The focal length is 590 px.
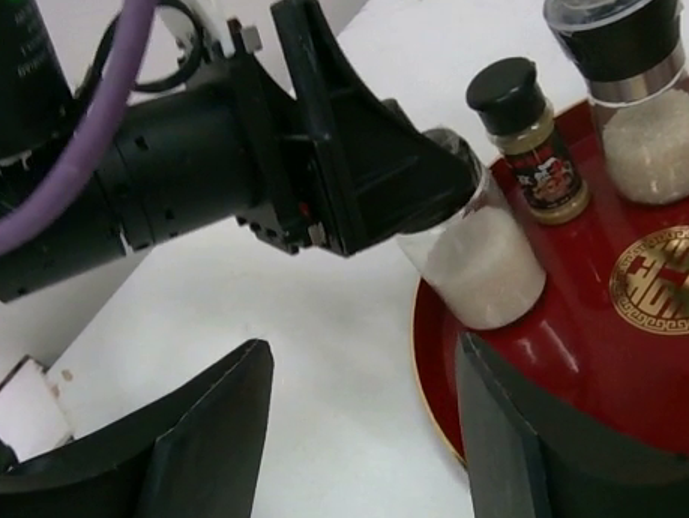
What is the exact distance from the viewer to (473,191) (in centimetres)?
29.8

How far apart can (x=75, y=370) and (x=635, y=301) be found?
561mm

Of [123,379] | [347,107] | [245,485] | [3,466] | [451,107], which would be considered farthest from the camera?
[123,379]

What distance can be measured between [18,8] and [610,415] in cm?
28.9

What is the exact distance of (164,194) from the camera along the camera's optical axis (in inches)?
9.04

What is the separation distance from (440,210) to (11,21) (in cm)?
19.1

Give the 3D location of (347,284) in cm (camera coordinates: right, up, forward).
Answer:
(0.3, -2.0, 46.5)

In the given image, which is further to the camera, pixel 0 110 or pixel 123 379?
pixel 123 379

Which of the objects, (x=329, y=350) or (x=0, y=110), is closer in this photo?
(x=0, y=110)

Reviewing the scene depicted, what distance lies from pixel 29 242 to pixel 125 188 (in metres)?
0.037

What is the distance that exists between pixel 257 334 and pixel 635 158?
0.314 m

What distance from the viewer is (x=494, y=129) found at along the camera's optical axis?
1.093 feet

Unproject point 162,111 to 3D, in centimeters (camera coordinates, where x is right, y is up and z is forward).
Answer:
(-6.9, 5.6, 23.0)

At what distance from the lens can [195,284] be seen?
0.606 meters

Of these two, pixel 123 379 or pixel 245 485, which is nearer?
pixel 245 485

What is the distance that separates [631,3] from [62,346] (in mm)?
719

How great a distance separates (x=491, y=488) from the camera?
0.342 ft

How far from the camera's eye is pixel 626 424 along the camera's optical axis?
274 millimetres

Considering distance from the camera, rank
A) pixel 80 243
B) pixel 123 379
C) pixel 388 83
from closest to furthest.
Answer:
pixel 80 243, pixel 123 379, pixel 388 83

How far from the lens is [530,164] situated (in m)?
0.344

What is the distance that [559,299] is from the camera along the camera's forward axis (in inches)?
13.39

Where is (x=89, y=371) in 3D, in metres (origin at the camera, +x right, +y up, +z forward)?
(-0.262, -0.116, 0.621)

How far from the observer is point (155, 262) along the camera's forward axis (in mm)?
692
